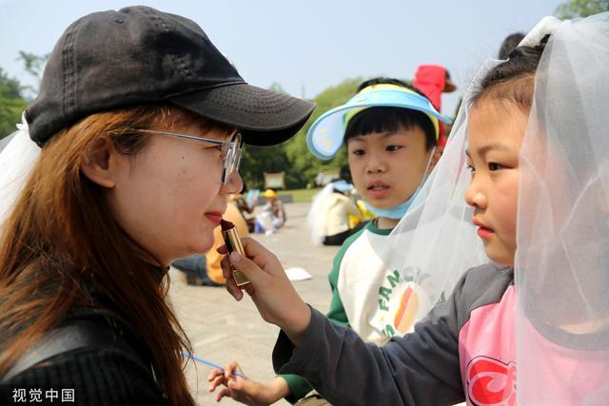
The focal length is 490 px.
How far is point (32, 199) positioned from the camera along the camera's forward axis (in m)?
1.07

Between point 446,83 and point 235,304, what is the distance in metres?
3.11

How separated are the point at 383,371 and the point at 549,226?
63cm

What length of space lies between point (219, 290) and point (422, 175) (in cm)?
394

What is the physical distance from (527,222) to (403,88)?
1379mm

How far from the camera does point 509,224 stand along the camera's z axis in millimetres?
1102

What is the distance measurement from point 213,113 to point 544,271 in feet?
2.53

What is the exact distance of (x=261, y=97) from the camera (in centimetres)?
120

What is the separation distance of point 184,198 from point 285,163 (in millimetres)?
43828

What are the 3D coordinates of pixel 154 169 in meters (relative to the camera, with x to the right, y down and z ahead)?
(-0.33, -0.07, 1.08)

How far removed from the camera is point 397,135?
2197 millimetres

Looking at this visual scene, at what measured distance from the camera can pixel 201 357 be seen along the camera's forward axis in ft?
11.5

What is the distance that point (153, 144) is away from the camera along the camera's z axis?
1.07 meters

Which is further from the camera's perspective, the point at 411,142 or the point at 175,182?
the point at 411,142

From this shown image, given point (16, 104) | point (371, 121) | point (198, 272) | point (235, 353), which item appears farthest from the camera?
point (16, 104)

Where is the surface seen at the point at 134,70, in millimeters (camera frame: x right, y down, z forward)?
(-350, -273, 1000)

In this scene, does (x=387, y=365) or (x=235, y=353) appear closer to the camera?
(x=387, y=365)

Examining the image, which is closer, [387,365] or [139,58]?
[139,58]

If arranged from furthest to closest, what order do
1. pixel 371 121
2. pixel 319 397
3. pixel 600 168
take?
1. pixel 371 121
2. pixel 319 397
3. pixel 600 168

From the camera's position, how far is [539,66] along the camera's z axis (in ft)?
3.42

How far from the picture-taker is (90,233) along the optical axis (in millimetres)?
1008

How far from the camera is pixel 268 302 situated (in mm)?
1313

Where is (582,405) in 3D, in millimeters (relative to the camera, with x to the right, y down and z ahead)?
(538, 392, 938)
